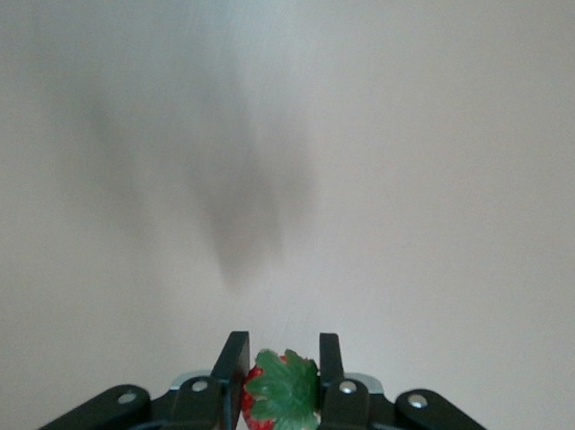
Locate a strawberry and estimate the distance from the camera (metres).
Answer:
(280,402), 0.131 metres

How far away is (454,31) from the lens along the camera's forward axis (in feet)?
0.784

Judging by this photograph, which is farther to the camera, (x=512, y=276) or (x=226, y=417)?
(x=512, y=276)

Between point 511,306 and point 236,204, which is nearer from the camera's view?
point 236,204

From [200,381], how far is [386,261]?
154 mm

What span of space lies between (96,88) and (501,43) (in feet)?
0.787

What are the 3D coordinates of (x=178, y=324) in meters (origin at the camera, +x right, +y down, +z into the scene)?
(-0.063, 0.064, 0.237)

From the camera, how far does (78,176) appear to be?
0.226 meters

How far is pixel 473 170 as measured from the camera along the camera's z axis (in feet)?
0.809

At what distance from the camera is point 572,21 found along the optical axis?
0.245 metres

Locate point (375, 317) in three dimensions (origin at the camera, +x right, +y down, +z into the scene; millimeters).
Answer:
(55, 64, 248)

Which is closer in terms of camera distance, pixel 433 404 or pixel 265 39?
pixel 433 404

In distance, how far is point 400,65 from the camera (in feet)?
0.780

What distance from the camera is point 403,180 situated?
0.797ft

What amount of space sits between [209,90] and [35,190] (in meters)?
0.109

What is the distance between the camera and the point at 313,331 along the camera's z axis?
0.803 ft

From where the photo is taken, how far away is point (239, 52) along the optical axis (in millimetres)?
229

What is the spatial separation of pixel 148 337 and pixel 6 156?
0.407ft
